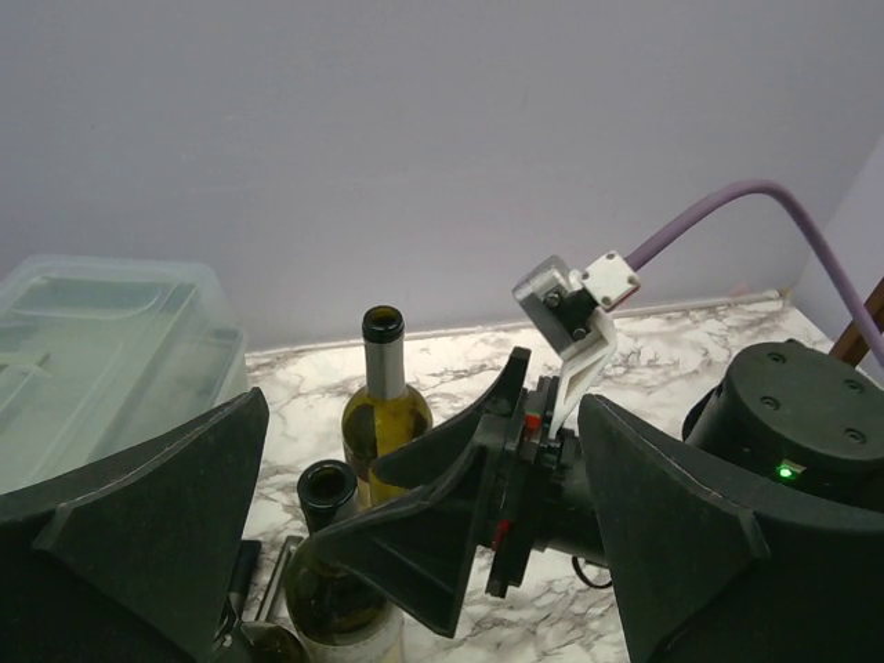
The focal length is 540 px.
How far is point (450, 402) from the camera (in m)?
0.700
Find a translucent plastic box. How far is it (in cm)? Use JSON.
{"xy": [120, 348], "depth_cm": 44.6}
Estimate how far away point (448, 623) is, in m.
0.237
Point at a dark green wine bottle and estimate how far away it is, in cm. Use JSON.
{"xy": [388, 413], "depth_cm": 41.0}
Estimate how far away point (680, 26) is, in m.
0.593
